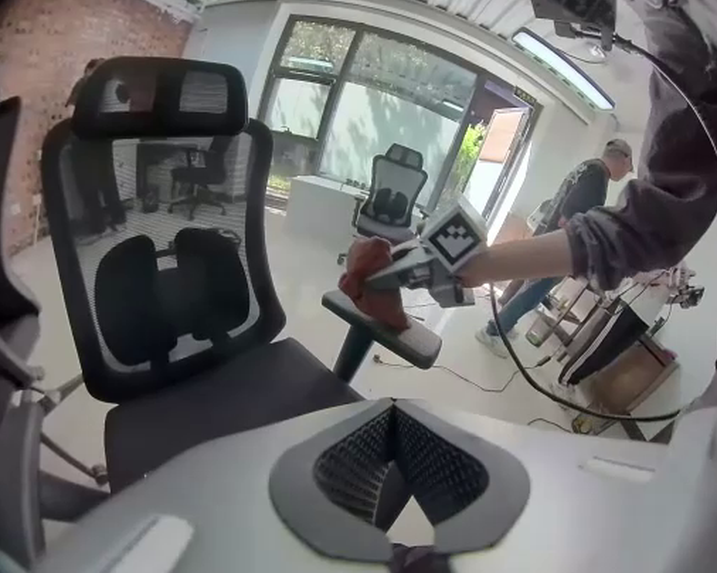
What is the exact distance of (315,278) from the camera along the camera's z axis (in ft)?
5.514

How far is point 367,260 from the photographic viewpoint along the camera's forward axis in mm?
333

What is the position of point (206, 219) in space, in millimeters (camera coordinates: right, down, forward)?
(-329, -145, 415)

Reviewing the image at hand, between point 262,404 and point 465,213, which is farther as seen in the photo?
point 262,404

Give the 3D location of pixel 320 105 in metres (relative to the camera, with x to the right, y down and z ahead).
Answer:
(-0.533, -2.235, 2.247)

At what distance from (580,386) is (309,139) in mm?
3948

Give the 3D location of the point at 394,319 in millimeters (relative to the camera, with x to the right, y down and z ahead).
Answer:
(60, 57, 355)

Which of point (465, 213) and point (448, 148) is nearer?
point (465, 213)

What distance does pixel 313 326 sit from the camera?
1261 millimetres

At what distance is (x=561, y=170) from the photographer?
186.7 centimetres

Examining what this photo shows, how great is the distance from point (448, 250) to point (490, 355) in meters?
1.527

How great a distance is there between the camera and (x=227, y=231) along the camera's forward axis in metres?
0.452

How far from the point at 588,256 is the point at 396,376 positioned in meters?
1.033

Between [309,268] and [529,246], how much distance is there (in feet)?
5.494

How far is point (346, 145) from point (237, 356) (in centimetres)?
278.1

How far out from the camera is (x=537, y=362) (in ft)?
4.592

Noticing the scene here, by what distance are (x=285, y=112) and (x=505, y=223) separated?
125.51 inches

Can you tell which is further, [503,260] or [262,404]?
[262,404]

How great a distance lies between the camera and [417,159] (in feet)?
5.753

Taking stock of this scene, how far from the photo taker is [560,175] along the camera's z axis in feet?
6.215

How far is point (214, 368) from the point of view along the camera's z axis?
43.5 cm

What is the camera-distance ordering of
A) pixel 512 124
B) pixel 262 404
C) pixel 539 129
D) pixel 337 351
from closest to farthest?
pixel 262 404 < pixel 337 351 < pixel 539 129 < pixel 512 124

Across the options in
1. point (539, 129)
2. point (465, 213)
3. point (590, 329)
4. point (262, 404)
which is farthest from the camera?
point (539, 129)
